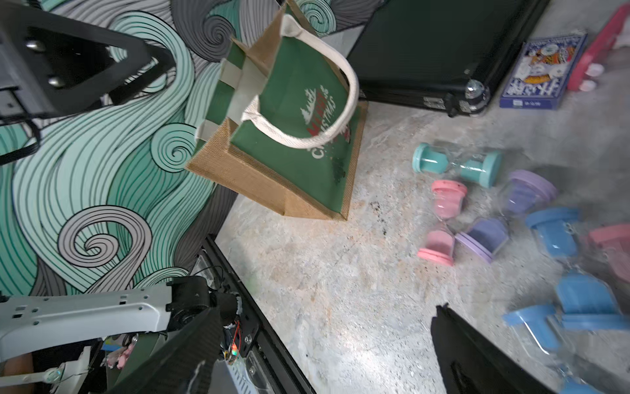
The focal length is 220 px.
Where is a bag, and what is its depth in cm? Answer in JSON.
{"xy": [281, 130], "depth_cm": 29.2}
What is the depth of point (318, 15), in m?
0.702
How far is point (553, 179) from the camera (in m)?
0.263
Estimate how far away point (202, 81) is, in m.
0.622
